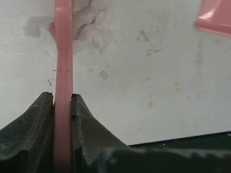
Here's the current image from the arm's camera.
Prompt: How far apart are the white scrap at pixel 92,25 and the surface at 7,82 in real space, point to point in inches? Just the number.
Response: 4.6

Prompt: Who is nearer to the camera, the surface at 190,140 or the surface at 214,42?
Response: surface at 214,42

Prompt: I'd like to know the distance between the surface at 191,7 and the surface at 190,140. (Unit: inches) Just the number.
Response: 7.0

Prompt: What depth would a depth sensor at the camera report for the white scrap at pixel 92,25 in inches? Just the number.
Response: 10.8

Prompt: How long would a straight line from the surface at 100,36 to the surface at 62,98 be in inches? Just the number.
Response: 6.6

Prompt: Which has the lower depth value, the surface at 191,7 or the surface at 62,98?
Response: surface at 62,98

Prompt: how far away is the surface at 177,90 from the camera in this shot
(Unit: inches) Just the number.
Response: 13.1

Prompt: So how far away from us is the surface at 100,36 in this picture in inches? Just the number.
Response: 11.1

